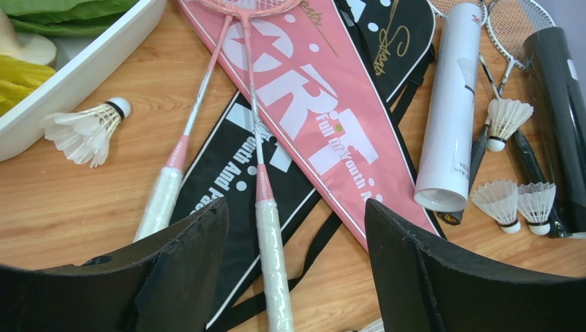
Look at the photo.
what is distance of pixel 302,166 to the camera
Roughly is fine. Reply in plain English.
I'd estimate 0.38 meters.

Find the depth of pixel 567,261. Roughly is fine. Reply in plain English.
Somewhere near 0.48 meters.

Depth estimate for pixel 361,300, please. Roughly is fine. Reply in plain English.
Roughly 0.37 meters.

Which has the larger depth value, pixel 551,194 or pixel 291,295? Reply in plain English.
Pixel 551,194 lies farther out.

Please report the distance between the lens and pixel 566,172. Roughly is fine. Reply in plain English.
Pixel 566,172 sits about 0.50 meters away.

